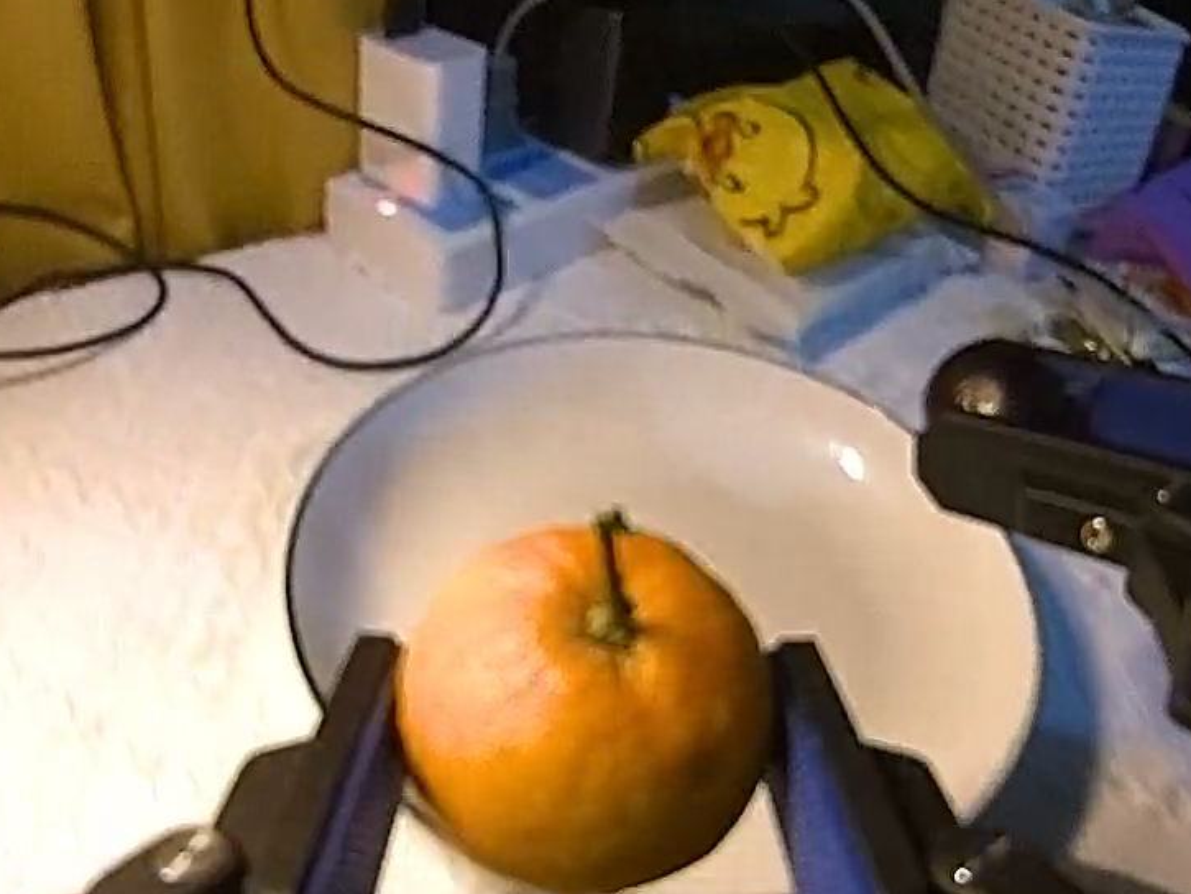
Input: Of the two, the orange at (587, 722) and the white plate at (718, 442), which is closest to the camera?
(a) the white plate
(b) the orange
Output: b
